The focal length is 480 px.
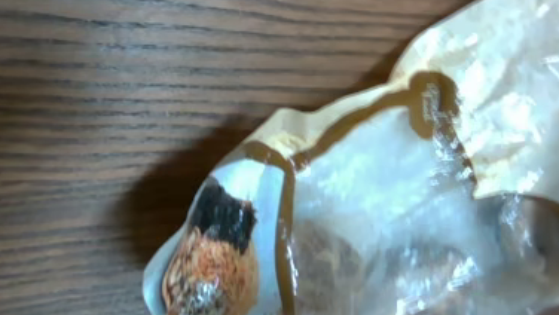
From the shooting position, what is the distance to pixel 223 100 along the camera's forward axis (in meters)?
0.146

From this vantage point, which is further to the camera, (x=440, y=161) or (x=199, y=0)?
(x=440, y=161)

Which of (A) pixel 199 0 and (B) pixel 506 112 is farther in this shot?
(B) pixel 506 112

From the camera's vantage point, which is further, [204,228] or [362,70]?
[362,70]

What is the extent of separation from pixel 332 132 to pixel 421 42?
0.051 metres

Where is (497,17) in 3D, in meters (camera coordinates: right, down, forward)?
(0.072, -0.047, 0.169)

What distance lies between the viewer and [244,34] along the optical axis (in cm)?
14.6

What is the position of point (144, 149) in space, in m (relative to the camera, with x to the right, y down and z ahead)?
(-0.039, -0.002, 0.138)

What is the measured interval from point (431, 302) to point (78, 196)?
0.394ft

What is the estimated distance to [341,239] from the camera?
0.485 feet

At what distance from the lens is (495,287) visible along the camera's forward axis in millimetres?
178

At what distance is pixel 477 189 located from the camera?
0.169 metres

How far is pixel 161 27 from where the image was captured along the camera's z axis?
0.443 feet

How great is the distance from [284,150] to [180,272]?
0.137ft

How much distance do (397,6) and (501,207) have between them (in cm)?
7.8

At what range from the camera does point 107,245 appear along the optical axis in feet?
0.449

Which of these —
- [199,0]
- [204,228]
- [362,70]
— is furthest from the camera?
[362,70]

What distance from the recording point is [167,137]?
0.460 feet

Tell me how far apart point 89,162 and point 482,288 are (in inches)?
5.51

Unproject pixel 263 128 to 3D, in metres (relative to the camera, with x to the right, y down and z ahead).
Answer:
(-0.004, -0.007, 0.125)

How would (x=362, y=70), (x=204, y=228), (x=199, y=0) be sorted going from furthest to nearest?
1. (x=362, y=70)
2. (x=199, y=0)
3. (x=204, y=228)

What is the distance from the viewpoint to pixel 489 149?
169 millimetres

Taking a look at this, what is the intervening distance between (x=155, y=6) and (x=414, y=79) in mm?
85
